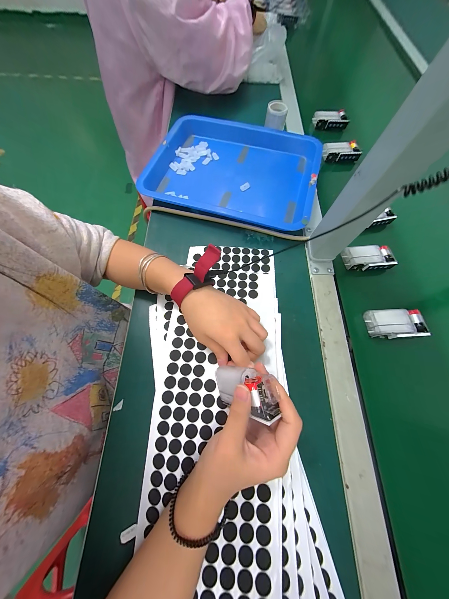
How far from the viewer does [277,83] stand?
1.758 feet

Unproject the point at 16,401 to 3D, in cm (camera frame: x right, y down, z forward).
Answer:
(-18.7, 9.2, 16.9)

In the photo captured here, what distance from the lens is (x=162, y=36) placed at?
0.396 metres

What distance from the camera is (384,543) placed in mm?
207

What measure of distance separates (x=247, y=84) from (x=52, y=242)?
27.85 inches

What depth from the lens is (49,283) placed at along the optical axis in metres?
0.214

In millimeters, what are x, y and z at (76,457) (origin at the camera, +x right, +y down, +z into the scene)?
(-168, 179, 215)

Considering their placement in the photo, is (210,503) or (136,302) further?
(136,302)

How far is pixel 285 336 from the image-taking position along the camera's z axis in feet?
0.935

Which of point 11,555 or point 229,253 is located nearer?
point 11,555

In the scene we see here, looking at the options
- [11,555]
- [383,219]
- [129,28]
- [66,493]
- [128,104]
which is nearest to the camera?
[11,555]

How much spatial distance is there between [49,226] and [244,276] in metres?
0.251

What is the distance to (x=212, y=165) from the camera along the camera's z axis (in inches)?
16.67

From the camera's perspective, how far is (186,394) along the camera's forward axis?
0.773 feet

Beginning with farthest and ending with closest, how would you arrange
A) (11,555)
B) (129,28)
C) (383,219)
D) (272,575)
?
1. (129,28)
2. (383,219)
3. (272,575)
4. (11,555)

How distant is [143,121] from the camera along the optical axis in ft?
1.818

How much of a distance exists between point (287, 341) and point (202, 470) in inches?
7.32

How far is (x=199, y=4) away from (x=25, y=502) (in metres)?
0.786

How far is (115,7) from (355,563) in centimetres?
98.5

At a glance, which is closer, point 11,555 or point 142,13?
point 11,555

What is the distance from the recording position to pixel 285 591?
18.1 cm

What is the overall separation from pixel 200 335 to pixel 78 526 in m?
0.961

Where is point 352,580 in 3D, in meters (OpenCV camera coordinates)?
(0.134, 0.295, 0.199)
